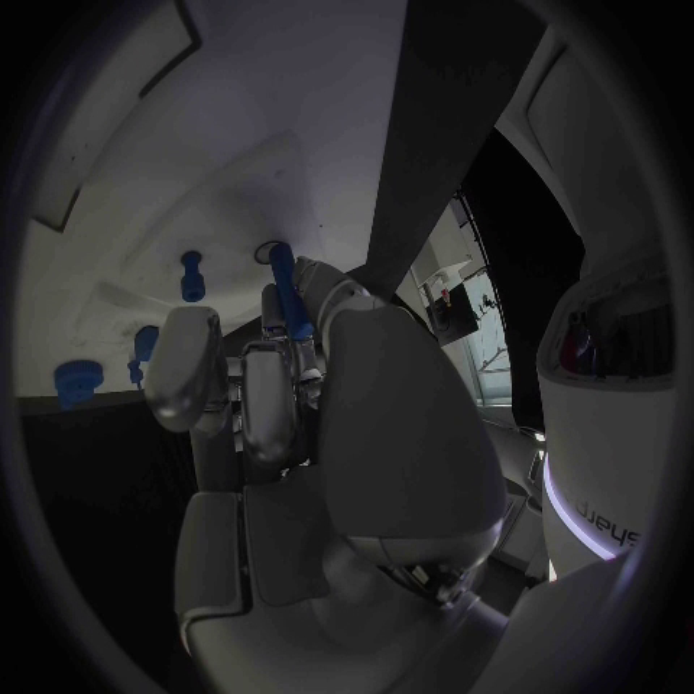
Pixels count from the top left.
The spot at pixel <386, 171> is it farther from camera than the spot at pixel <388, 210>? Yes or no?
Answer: no
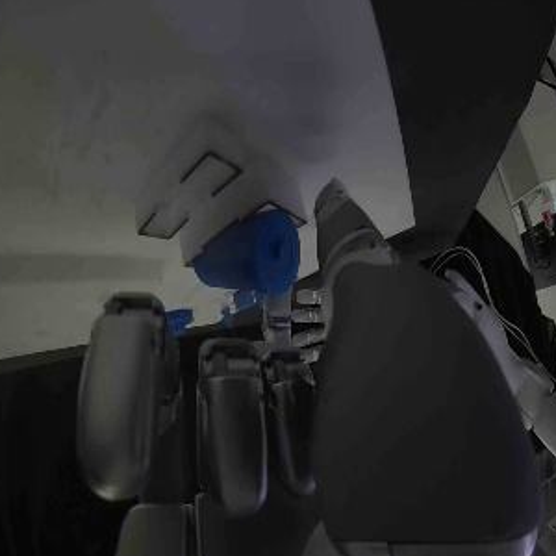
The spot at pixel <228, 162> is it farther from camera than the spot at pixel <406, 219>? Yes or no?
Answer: no
